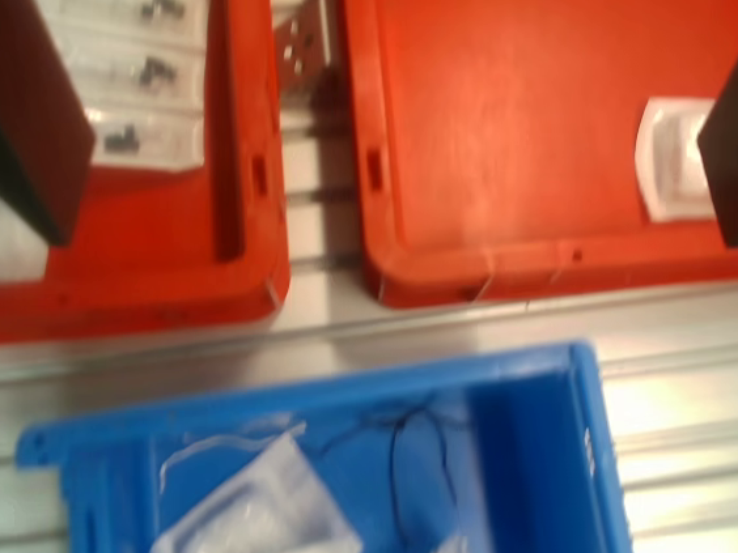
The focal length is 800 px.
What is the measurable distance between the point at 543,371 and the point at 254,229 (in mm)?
148

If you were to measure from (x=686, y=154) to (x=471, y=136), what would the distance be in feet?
0.39

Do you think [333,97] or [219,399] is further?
[333,97]

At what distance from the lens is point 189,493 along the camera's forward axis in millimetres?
420

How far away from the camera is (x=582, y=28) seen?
48.4 centimetres

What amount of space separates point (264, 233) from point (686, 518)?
265 millimetres

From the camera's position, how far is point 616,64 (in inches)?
18.87

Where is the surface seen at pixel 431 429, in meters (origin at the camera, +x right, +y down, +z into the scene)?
(0.033, 0.082, 0.430)

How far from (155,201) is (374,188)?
143 mm

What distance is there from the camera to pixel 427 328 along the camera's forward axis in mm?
445

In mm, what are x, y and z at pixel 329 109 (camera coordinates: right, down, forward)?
(-24, -100, 472)

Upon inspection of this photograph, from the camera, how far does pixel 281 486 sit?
41.6 centimetres

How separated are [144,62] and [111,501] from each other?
23.7 centimetres

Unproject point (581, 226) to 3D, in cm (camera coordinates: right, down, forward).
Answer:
(12.2, -2.9, 45.8)

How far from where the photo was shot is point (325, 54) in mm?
438

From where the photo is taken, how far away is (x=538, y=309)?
449 millimetres

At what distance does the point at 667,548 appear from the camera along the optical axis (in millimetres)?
421

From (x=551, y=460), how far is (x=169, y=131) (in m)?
0.27

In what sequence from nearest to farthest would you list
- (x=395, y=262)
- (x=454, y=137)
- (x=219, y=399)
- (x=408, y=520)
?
(x=219, y=399)
(x=395, y=262)
(x=408, y=520)
(x=454, y=137)

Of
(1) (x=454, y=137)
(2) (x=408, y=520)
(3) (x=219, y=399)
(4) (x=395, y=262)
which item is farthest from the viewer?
(1) (x=454, y=137)

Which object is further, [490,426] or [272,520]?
[490,426]

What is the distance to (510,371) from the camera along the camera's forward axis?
1.054 ft

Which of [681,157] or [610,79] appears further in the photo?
[610,79]
